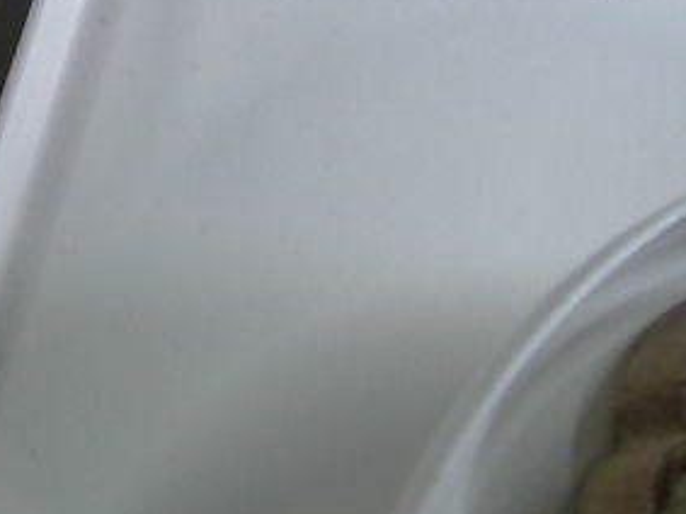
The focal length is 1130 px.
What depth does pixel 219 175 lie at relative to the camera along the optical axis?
21.5cm

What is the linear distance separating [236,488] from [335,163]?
6.6cm

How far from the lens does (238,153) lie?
217 millimetres

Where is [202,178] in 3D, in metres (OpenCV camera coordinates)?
(-0.027, -0.015, 0.214)

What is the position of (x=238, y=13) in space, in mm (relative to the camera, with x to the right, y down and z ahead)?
(-20, -47, 219)

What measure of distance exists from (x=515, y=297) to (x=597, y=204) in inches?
1.09

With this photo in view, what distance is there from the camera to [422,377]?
22.7cm

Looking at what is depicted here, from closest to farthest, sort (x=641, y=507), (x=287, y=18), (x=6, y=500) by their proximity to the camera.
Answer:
(x=641, y=507) → (x=6, y=500) → (x=287, y=18)

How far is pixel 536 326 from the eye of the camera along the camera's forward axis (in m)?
0.19

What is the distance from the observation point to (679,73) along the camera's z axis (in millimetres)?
253

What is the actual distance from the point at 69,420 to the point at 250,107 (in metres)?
0.07

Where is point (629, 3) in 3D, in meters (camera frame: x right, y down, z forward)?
(0.061, -0.055, 0.250)

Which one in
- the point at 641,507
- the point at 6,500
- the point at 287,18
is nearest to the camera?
the point at 641,507

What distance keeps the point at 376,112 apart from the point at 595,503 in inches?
3.44

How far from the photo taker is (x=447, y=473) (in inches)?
7.04

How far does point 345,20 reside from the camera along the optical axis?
227 millimetres

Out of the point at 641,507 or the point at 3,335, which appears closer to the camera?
the point at 641,507

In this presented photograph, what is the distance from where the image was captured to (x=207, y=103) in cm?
21.5

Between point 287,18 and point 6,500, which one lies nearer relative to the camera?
point 6,500

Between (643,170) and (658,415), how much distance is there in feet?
0.26

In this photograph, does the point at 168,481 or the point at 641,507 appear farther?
the point at 168,481

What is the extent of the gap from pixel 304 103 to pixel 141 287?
0.05 meters

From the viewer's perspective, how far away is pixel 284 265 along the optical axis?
218 mm
